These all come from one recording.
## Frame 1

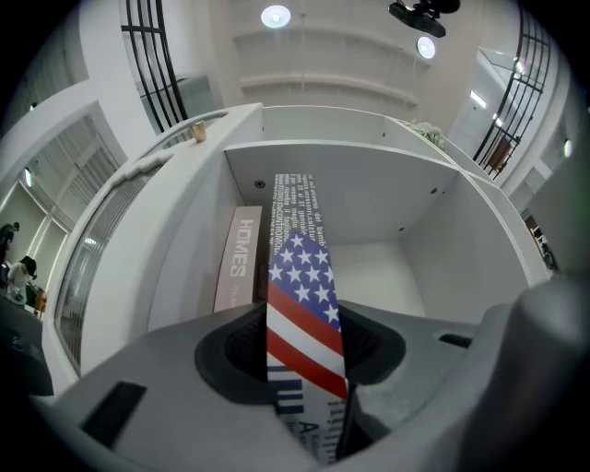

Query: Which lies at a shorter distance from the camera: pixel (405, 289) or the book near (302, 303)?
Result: the book near (302, 303)
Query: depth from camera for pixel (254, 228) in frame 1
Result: 0.16 meters
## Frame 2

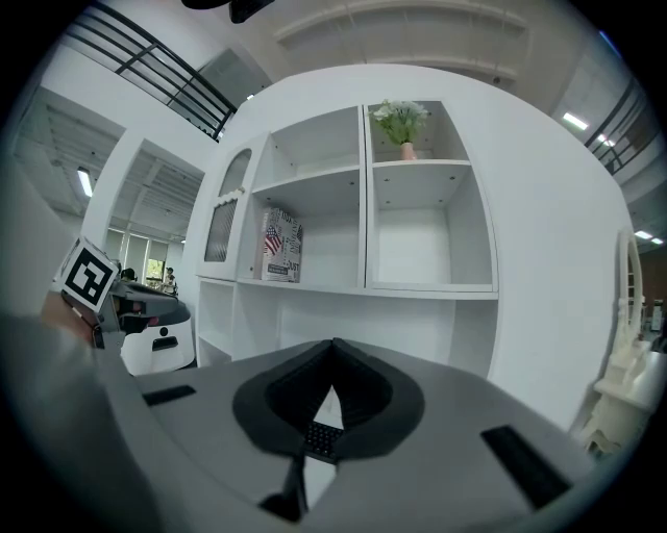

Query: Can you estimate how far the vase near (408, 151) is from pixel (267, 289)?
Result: 0.69 meters
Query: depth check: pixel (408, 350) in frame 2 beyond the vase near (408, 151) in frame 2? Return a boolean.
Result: true
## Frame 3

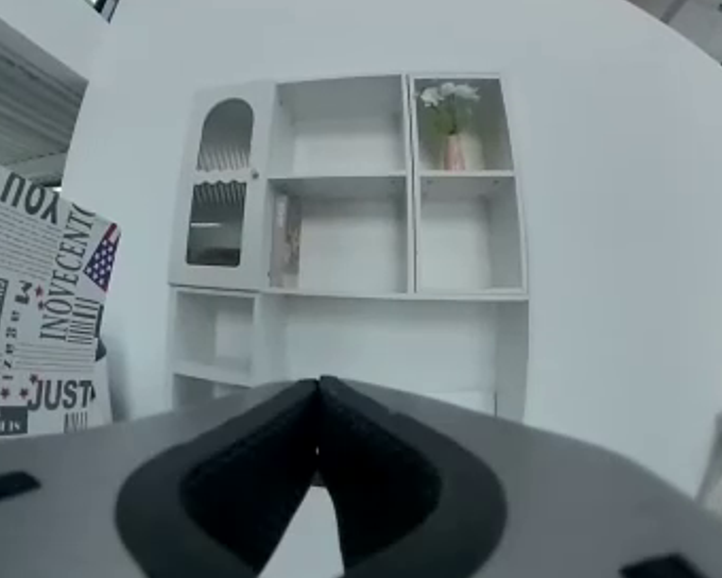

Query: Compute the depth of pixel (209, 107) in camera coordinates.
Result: 0.83 meters
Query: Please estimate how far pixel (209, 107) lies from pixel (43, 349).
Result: 0.90 meters
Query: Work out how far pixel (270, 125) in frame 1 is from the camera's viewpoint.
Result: 0.36 meters
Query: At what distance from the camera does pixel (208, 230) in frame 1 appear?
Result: 0.12 meters
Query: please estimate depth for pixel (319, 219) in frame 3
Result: 1.05 meters
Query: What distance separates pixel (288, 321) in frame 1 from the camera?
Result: 0.07 meters
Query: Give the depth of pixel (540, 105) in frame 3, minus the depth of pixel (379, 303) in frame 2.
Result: 0.43 meters
